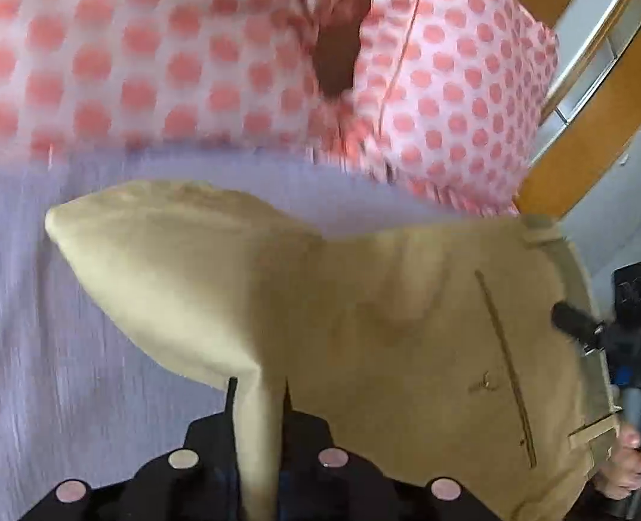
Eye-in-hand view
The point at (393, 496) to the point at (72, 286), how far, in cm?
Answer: 18.5 centimetres.
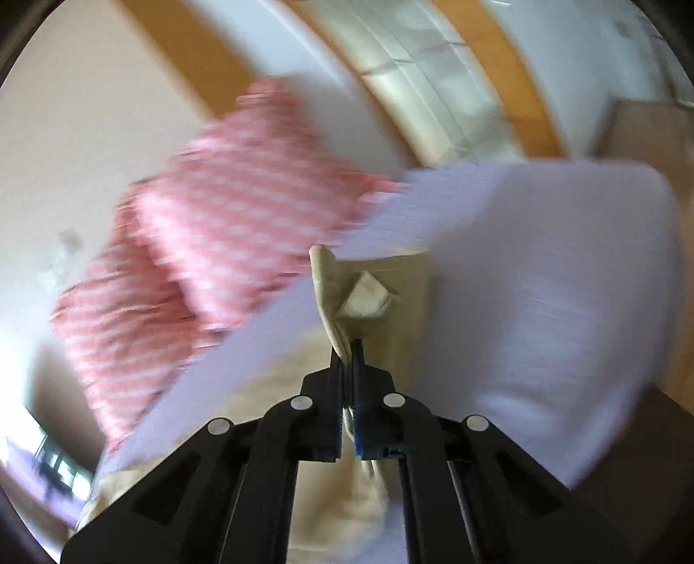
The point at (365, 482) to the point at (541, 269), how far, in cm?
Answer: 16.5 centimetres.
